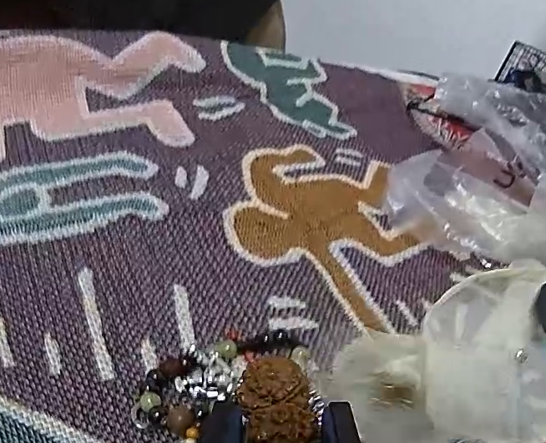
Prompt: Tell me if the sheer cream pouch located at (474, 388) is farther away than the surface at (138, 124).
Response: No

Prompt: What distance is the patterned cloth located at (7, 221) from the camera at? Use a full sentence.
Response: The patterned cloth located at (7, 221) sits 24.3 cm from the camera.

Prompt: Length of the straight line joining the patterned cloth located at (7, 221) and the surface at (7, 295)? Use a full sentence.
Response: The real-world distance between the patterned cloth located at (7, 221) and the surface at (7, 295) is approximately 4.9 cm.

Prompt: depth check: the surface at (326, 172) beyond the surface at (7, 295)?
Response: Yes

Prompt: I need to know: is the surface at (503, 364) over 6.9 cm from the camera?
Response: Yes

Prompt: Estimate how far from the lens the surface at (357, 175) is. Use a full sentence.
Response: The surface at (357, 175) appears at a camera distance of 37.7 cm.

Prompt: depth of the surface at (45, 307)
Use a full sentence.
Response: From where the picture was taken, the surface at (45, 307) is about 21.4 cm away.

